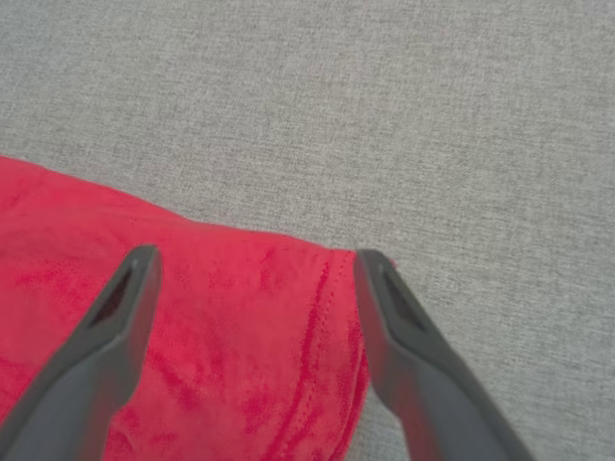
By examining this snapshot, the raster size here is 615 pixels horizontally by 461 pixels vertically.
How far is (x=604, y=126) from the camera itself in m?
0.199

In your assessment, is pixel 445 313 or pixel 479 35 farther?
pixel 479 35

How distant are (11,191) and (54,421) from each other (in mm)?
172

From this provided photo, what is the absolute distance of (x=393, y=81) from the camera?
214 millimetres

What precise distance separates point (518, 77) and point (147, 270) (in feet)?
0.581

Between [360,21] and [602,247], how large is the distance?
5.25 inches

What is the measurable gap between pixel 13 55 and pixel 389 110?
0.199 metres

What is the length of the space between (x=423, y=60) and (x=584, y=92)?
0.202 feet

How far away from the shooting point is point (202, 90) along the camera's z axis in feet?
0.726

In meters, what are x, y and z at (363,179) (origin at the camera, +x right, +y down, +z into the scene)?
(0.021, -0.020, 0.199)

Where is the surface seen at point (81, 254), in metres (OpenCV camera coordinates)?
(-0.088, 0.009, 0.184)

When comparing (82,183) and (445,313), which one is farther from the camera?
(82,183)

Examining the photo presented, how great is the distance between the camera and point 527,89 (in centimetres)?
20.7

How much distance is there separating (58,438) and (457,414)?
56mm

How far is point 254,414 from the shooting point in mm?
162

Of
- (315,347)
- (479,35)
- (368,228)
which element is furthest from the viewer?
(479,35)

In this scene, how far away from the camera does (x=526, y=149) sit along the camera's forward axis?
0.198 metres

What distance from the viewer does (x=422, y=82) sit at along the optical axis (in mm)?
212

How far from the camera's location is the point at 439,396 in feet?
0.254

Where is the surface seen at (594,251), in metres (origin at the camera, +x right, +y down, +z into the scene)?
(0.097, 0.007, 0.183)

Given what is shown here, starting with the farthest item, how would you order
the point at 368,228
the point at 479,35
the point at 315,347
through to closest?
the point at 479,35 > the point at 368,228 > the point at 315,347

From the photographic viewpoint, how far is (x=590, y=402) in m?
0.168
